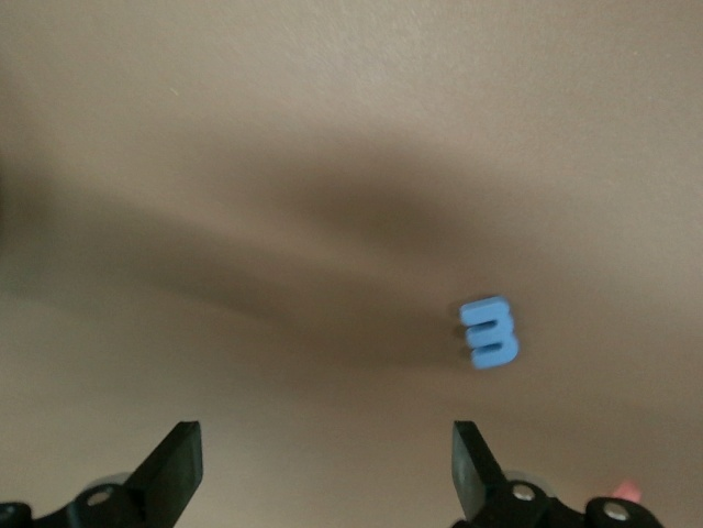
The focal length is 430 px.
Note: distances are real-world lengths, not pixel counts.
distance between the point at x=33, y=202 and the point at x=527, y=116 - 0.240 m
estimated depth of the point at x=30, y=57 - 0.185 m
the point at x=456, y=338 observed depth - 0.231 m
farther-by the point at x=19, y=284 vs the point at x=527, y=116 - 0.036 m
